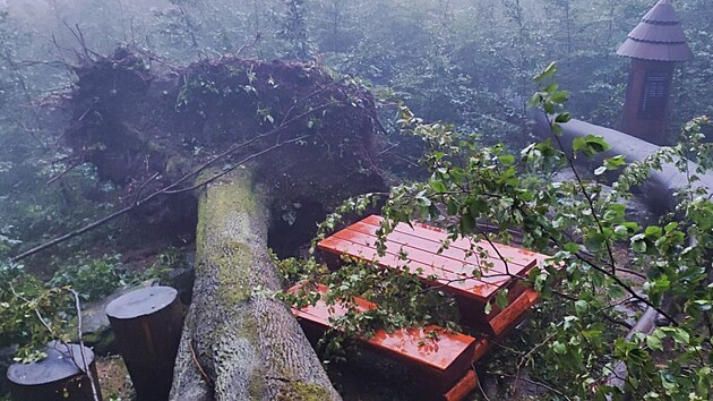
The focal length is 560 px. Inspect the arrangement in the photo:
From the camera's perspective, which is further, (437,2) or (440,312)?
(437,2)

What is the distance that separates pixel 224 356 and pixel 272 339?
0.27 meters

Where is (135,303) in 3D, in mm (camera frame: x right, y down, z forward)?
(-1418, 656, 3559)

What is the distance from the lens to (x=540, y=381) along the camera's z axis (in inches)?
141

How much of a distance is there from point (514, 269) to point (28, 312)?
3.08 meters

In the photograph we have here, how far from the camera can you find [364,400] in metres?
3.65

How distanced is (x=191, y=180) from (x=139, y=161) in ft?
3.66

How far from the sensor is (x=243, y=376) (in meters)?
2.71

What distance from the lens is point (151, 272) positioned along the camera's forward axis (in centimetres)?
500

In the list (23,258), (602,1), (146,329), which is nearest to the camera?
(146,329)

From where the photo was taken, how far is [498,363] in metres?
3.83

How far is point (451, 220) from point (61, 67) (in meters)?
7.72

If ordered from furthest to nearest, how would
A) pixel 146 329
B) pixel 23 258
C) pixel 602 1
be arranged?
pixel 602 1 → pixel 23 258 → pixel 146 329

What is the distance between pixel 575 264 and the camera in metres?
1.62

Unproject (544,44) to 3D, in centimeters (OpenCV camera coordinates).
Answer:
(330, -273, 973)

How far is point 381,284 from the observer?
3328mm

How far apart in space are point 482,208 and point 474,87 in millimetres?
8486

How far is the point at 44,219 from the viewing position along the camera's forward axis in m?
6.48

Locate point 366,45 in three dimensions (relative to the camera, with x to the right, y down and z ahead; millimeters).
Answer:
(172, -2765, 9938)

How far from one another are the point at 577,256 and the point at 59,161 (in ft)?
21.6

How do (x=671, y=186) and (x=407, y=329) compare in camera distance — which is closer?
(x=407, y=329)

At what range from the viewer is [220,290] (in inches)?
141

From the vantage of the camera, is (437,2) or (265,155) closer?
(265,155)
